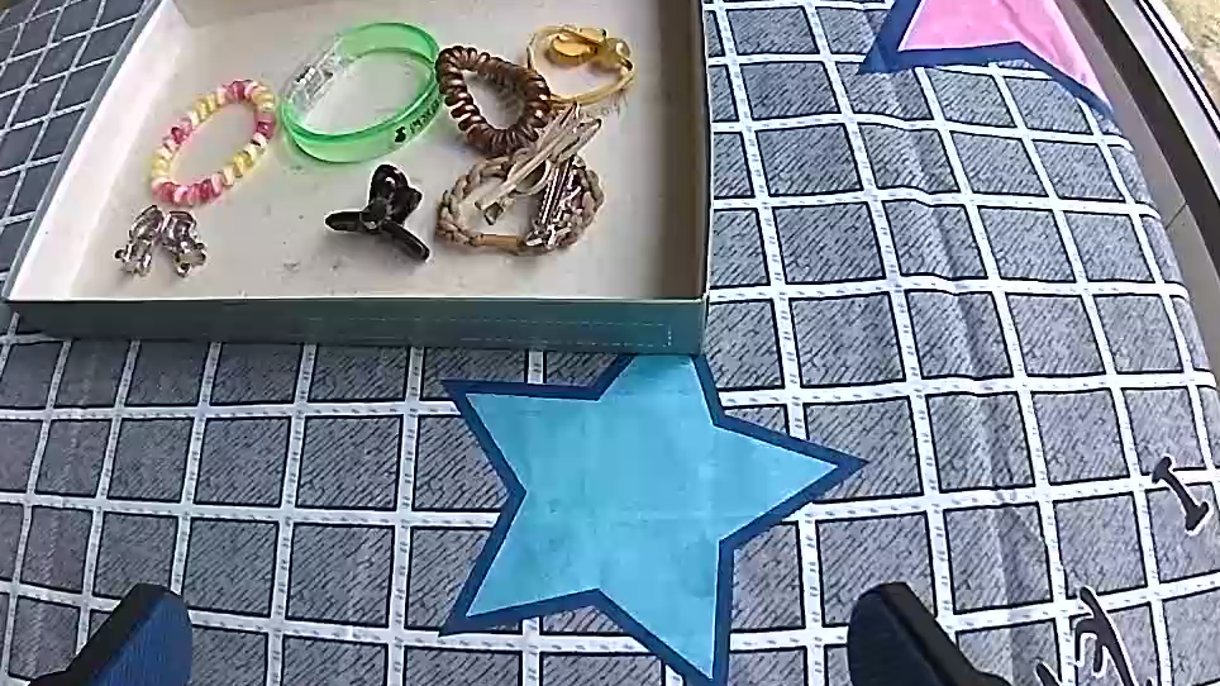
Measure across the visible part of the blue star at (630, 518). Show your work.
Real span ≈ 8.9 cm
Edge pixels: (605, 615), (673, 354)
Span in pixels = √((673 − 605)² + (615 − 354)²) = 270 px
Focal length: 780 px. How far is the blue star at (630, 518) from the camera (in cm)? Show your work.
Depth = focal length × real span / span in pixels = 780 × 8.9 / 270 = 25.7 cm
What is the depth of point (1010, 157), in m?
0.269
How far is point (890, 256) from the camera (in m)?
0.258
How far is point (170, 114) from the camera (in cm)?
36.4
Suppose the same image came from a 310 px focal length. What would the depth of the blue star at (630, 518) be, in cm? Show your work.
Depth = focal length × real span / span in pixels = 310 × 8.9 / 270 = 10.2 cm
